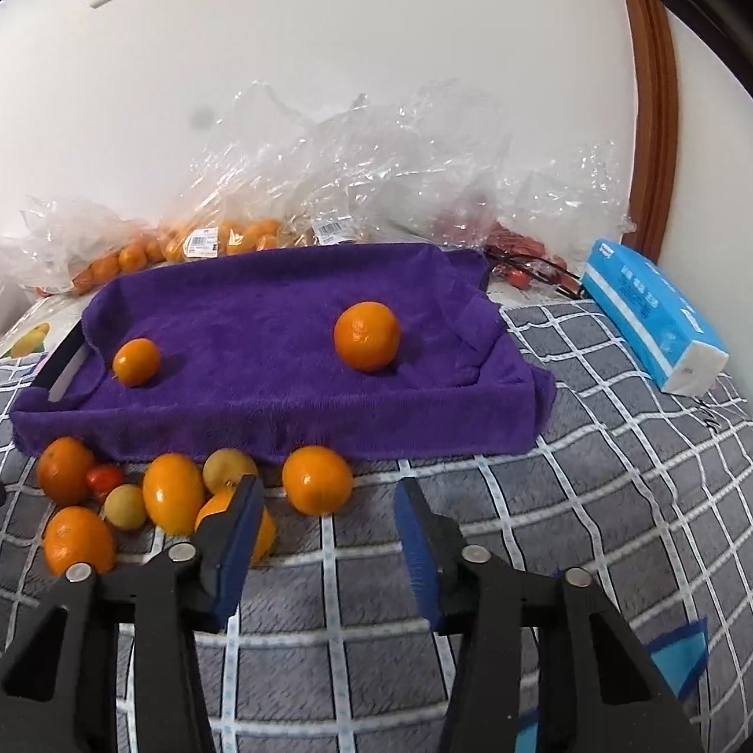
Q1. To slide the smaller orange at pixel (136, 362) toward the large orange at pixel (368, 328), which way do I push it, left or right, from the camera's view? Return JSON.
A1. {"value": "right"}

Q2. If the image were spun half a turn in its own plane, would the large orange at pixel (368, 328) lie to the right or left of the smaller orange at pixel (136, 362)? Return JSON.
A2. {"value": "left"}

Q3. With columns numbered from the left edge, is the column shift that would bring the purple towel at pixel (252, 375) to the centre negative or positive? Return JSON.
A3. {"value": "positive"}

